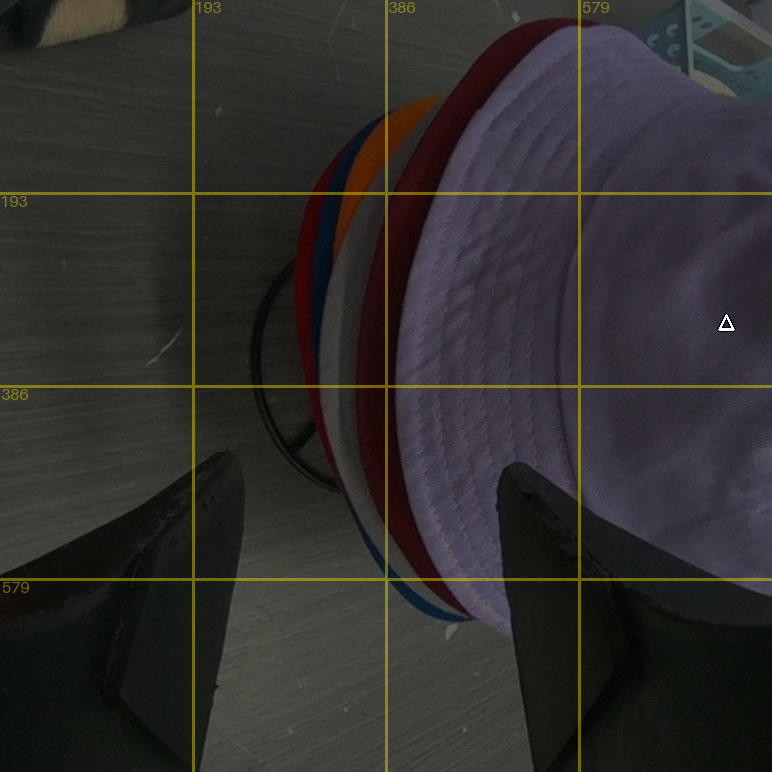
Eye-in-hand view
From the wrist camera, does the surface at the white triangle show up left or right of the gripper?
Right
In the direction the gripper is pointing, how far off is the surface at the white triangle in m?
0.035 metres
